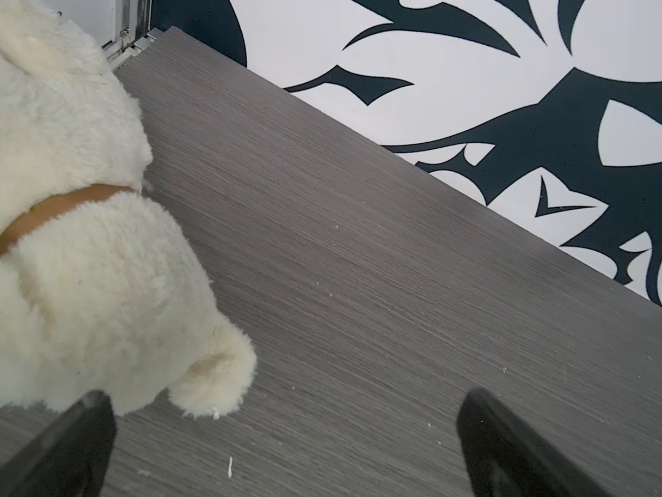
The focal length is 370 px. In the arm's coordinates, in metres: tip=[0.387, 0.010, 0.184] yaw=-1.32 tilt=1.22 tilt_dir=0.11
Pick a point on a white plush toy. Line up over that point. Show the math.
White plush toy: pixel (42, 230)
Where the gripper would land: (173, 489)
Error right in the image: about -0.094 m
Error up in the image: about 0.084 m
Image right, in the arm's axes = (cos(yaw), sin(yaw)) = (cos(-1.32), sin(-1.32)) = (0.248, -0.969)
Image up, in the arm's axes = (-sin(yaw), cos(yaw)) = (0.969, 0.248)
Move = error right * image right + error up * image up = -0.094 * (0.248, -0.969) + 0.084 * (0.969, 0.248) = (0.058, 0.112) m
New position = tip + move = (0.387, 0.010) + (0.058, 0.112) = (0.445, 0.122) m
Length of the move = sqrt(0.058^2 + 0.112^2) = 0.126 m
Lined up already (within 0.02 m)? 0.126 >= 0.02, so no
